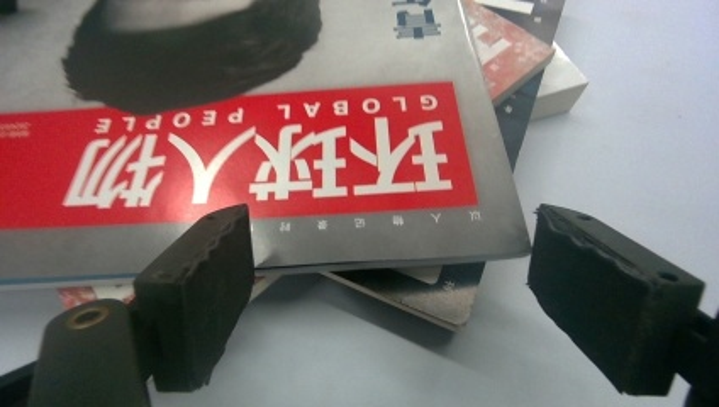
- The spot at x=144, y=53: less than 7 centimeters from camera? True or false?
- False
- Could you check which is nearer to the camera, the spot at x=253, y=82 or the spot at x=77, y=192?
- The spot at x=77, y=192
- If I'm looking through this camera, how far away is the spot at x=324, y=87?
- ~13.0 centimeters
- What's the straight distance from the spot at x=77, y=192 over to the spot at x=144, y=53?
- ~6.7 centimeters
